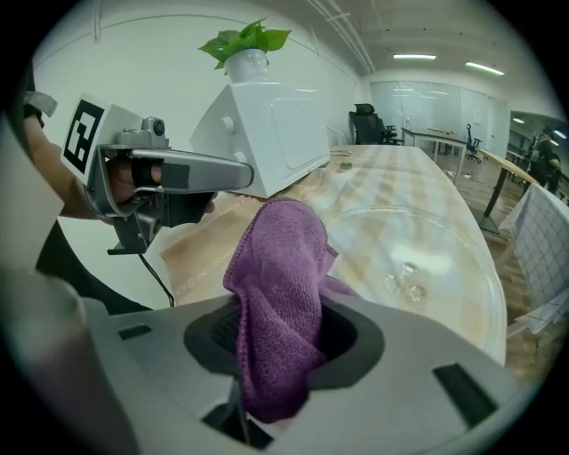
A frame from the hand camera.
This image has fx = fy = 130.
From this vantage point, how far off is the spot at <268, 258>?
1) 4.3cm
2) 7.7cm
2
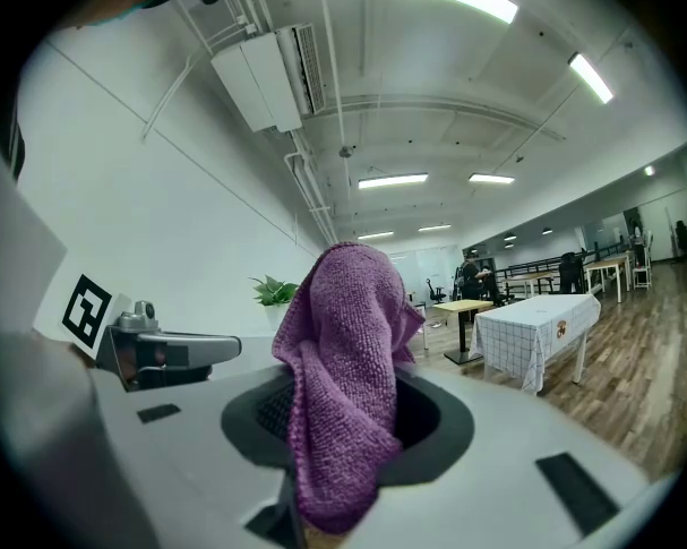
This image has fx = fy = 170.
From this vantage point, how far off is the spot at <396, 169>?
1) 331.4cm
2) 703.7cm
1
